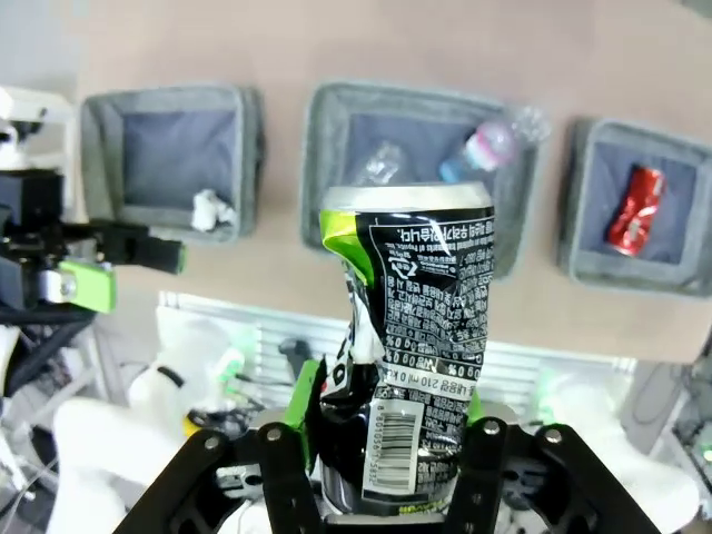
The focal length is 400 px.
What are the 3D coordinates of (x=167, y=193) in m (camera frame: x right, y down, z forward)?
(-0.298, -0.139, 0.600)

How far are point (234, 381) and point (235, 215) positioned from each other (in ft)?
1.410

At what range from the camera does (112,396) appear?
1992 mm

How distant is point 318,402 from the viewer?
0.119m

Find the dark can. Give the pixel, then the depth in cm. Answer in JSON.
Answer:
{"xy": [417, 346], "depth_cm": 10.5}

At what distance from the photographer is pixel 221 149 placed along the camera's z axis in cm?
56.6

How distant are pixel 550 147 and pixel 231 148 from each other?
45.4 cm

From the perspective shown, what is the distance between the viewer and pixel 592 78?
45.4 centimetres

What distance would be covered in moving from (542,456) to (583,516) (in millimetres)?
21

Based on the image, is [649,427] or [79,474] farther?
[649,427]

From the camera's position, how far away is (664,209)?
0.487 metres

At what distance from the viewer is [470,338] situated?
0.104m

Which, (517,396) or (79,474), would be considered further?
(517,396)

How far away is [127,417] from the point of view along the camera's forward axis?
0.533m

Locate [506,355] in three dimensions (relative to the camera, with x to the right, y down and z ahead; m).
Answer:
(0.304, 0.151, 0.763)

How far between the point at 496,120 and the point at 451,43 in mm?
153

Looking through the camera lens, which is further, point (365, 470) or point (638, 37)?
point (638, 37)

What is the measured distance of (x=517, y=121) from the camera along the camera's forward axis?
38.9cm
